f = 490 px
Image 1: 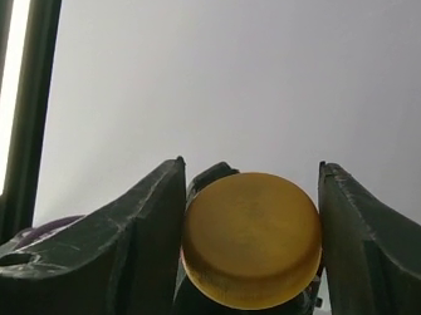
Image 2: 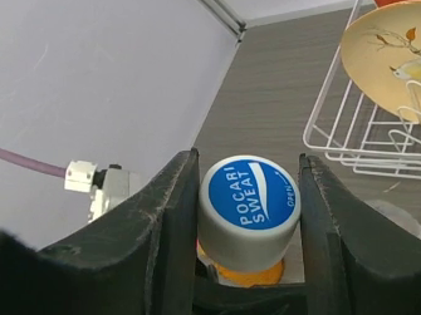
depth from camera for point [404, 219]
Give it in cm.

40.5 centimeters

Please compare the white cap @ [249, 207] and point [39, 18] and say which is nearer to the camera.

the white cap @ [249, 207]

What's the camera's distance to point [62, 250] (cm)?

8.1 centimeters

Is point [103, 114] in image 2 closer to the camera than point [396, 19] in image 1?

no

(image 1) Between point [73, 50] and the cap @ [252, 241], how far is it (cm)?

90.1 centimeters

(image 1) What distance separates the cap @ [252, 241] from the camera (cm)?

12.9 centimeters

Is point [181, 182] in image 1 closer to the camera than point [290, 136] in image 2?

yes

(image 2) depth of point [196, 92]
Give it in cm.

101.9 centimeters

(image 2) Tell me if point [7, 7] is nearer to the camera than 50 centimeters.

no

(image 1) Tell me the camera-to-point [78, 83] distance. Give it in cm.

97.0 centimeters

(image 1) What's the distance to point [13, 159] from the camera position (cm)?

237.0 centimeters

